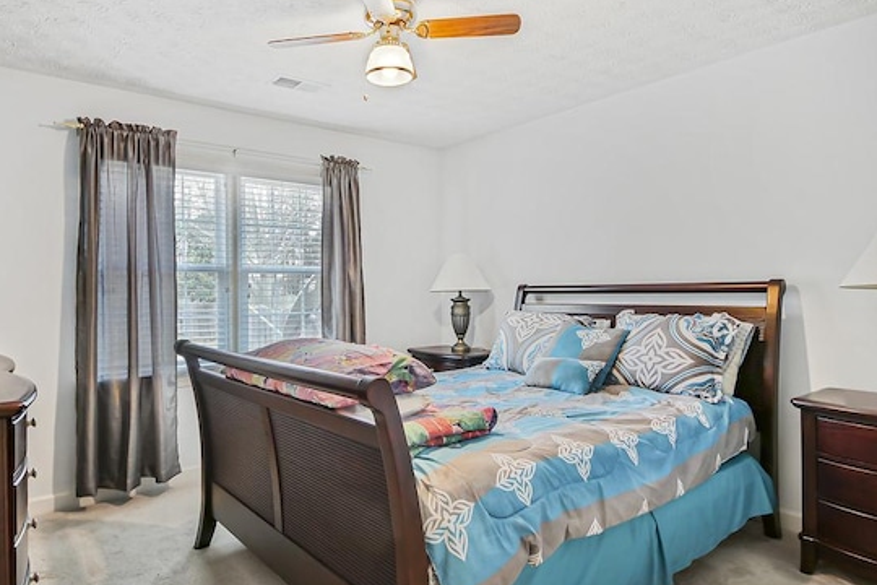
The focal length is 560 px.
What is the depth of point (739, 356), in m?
2.814
